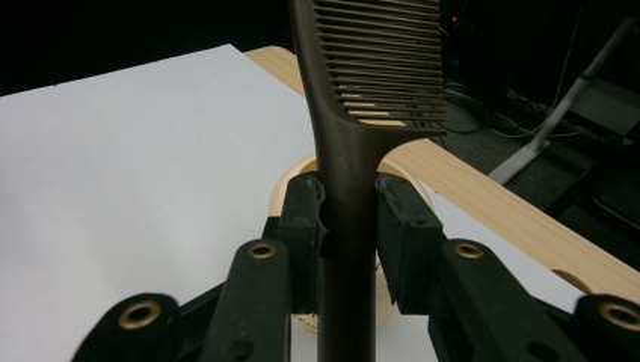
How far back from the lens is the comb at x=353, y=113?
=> About 3.8 in.
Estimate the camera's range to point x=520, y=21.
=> Around 51.4 in.
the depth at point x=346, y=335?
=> 3.6 in from the camera.
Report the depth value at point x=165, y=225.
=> 11.0 in from the camera.
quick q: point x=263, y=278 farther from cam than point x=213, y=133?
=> no
